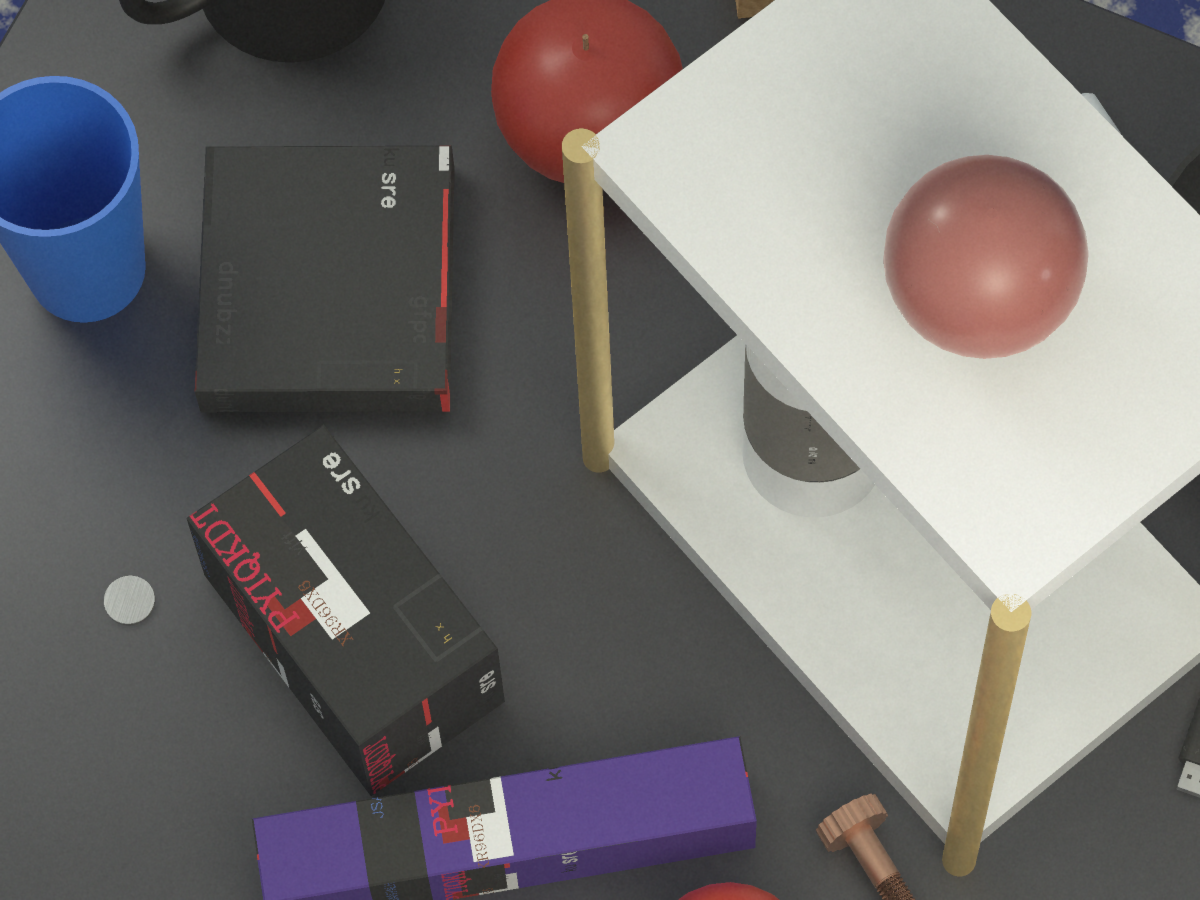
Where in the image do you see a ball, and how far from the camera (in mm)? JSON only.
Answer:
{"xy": [985, 256], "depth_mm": 1393}

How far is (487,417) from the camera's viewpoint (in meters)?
1.773

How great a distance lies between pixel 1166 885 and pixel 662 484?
0.267 meters

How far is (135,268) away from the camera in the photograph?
1.773 meters

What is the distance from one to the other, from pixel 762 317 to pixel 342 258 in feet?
1.178

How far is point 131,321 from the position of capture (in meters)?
1.794

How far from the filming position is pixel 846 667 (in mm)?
1710

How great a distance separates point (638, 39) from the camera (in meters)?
1.759

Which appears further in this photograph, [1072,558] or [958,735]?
[958,735]

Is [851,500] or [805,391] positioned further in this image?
[851,500]

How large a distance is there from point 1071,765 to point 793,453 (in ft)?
0.578

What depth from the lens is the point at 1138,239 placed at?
57.81 inches

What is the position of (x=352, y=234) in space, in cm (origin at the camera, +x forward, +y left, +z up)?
(178.0, 10.6, 9.3)

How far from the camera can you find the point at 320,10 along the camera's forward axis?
1801 millimetres

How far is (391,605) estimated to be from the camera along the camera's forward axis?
1669mm

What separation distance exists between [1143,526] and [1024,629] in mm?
325

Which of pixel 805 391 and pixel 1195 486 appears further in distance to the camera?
pixel 1195 486

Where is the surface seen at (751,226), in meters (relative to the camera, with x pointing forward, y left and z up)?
(1.473, -0.054, 0.079)
